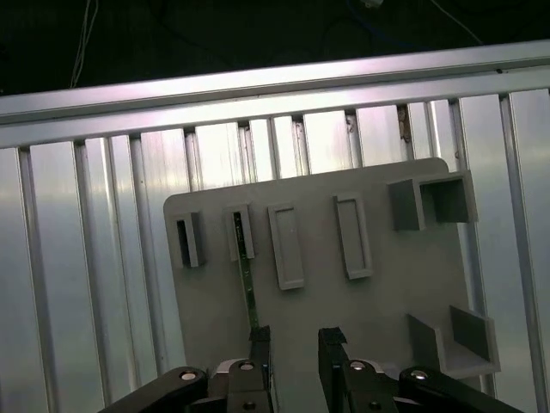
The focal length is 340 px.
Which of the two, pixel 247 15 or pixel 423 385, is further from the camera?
pixel 247 15

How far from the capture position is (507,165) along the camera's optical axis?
257mm

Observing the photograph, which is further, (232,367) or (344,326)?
(344,326)

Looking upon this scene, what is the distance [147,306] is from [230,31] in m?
1.047

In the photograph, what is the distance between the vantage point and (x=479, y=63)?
25.4cm

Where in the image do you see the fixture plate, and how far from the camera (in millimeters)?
(344, 314), 241 millimeters

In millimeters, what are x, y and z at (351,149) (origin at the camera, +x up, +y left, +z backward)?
(46, -57, -254)

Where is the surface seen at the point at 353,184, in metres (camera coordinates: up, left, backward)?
(0.019, -0.056, -0.243)

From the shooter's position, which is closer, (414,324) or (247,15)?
(414,324)

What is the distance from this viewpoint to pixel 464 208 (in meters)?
0.212

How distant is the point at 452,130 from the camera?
258mm

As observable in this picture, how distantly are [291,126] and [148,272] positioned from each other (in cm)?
15.0

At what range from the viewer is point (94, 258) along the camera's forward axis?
24.6cm

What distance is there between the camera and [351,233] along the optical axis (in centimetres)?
23.5

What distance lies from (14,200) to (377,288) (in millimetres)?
269

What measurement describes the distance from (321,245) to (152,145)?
14.2cm

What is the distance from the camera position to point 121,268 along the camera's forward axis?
0.246 metres

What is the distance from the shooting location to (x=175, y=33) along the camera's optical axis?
107.0 cm
